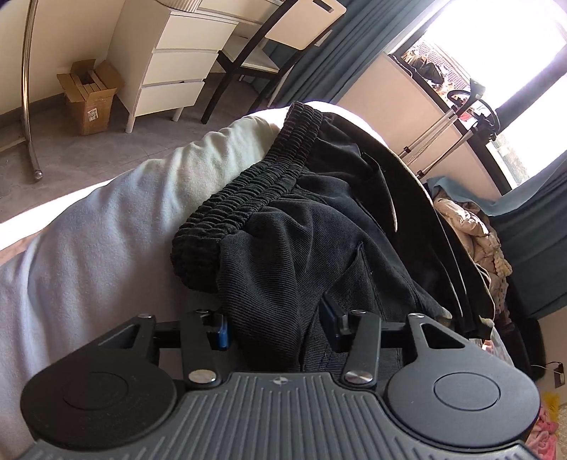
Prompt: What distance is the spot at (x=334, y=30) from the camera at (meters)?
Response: I'd estimate 1.331 m.

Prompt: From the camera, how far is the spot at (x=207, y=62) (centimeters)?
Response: Close to 94.2 cm.

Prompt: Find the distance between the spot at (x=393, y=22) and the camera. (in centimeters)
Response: Roughly 111.5 cm.

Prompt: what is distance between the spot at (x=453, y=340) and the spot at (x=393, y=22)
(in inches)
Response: That's roughly 71.8 in.

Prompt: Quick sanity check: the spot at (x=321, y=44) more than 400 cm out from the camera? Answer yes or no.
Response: no

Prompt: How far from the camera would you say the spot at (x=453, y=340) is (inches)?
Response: 2.9 in or so.

